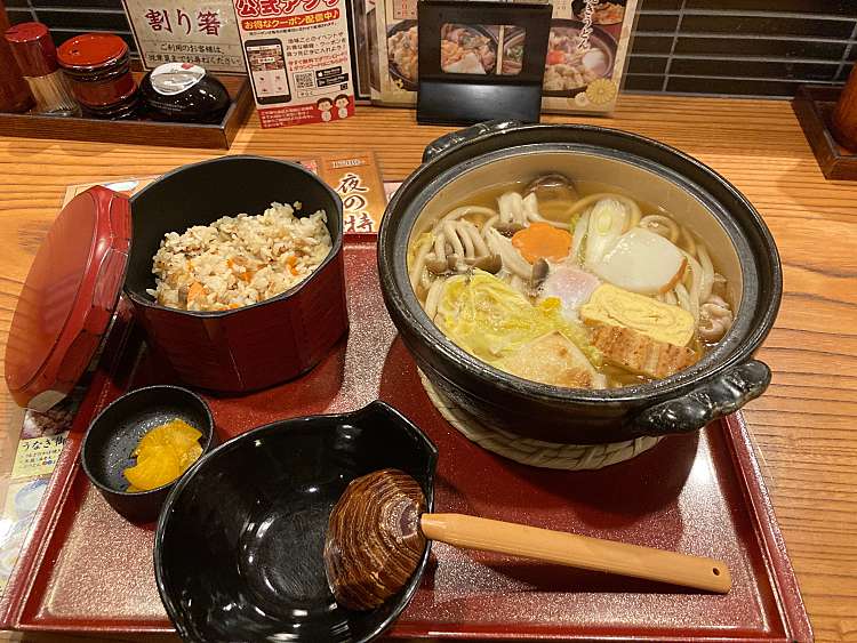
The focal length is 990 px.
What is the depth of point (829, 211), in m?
0.706
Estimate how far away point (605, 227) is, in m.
0.595
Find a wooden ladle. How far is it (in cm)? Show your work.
Position in the image: (403, 531)
Edge pixels: (328, 531), (726, 565)
Span in pixels = sqrt((726 - 328)^2 + (565 - 531)^2) = 399 px
Real span ≈ 19.4 cm
Depth = focal length * real span / span in pixels = 990 * 19.4 / 399 = 48.1 cm
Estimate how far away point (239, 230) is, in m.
0.603
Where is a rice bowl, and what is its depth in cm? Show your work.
Position in the image: (238, 259)
Edge pixels: (146, 291), (329, 232)
Span in pixels = sqrt((329 - 146)^2 + (291 - 232)^2) = 192 px
Real span ≈ 11.4 cm
Depth = focal length * real span / span in pixels = 990 * 11.4 / 192 = 58.8 cm
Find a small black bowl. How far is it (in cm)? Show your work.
Position in the image: (127, 437)
Edge pixels: (101, 492), (179, 387)
Span in pixels = sqrt((179 - 101)^2 + (492 - 387)^2) = 131 px
Real span ≈ 7.2 cm
Depth = focal length * real span / span in pixels = 990 * 7.2 / 131 = 54.4 cm
